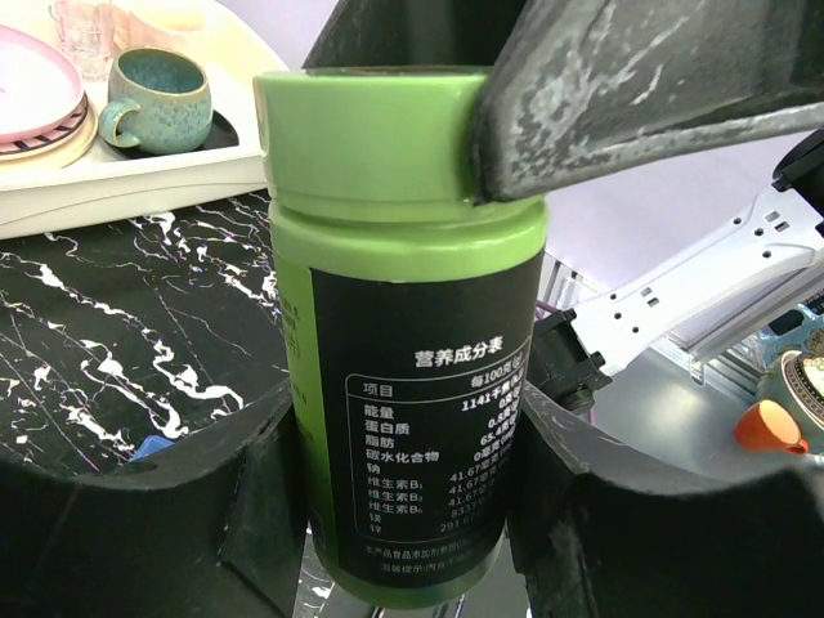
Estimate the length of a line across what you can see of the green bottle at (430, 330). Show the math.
True size: about 4.4 cm
Endpoints: (287, 347), (532, 318)
Apparent size = sqrt((532 - 287)^2 + (347 - 318)^2) = 247 px
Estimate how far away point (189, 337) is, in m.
0.465
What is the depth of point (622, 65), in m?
0.060
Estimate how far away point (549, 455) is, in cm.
8.6
